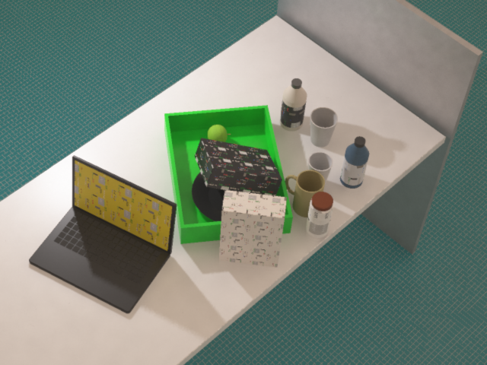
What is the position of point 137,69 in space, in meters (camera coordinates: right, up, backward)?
(-0.414, 0.441, -3.967)

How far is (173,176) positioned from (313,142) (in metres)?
0.443

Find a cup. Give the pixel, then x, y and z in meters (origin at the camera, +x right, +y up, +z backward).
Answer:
(322,125), at (0.229, 0.165, -2.962)

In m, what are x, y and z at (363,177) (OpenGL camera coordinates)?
(0.336, 0.014, -2.852)

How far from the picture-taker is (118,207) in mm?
2671

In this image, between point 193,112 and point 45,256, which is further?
point 193,112

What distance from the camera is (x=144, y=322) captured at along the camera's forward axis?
257.4cm

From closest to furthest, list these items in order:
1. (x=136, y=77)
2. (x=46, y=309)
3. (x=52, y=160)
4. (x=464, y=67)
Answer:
(x=46, y=309) < (x=464, y=67) < (x=52, y=160) < (x=136, y=77)

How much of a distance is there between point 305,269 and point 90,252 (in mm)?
991

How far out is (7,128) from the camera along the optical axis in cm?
375.2

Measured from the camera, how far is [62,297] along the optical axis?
102.52 inches

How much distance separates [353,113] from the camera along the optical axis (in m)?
3.038

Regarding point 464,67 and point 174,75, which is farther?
point 174,75

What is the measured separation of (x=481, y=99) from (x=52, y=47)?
1.696 metres

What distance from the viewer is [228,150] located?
9.056 ft

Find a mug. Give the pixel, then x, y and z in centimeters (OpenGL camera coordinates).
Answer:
[305,190], at (17.2, -2.2, -282.1)

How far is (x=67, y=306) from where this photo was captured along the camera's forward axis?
8.493 ft

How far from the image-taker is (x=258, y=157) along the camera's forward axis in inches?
109.76

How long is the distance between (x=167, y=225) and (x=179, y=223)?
3.42 inches
